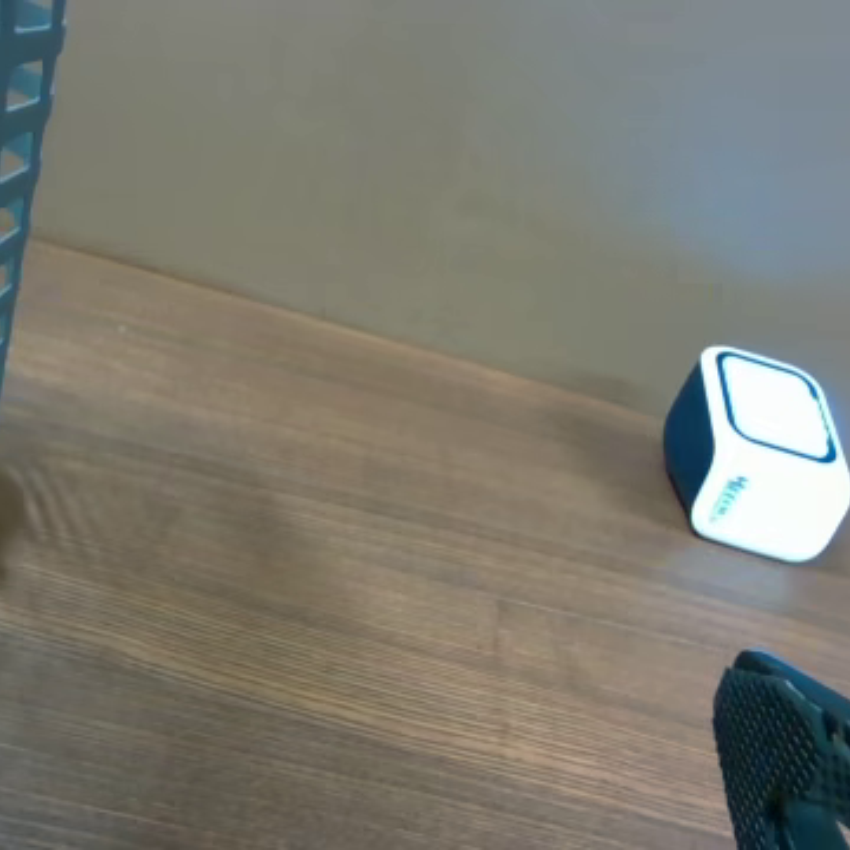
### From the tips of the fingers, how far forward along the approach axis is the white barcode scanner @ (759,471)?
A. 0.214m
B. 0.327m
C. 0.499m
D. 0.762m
B

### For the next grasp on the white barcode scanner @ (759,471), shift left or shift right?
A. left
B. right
B

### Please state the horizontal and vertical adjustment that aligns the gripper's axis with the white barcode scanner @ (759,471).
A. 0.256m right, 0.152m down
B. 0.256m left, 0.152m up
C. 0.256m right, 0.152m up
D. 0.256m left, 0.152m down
A

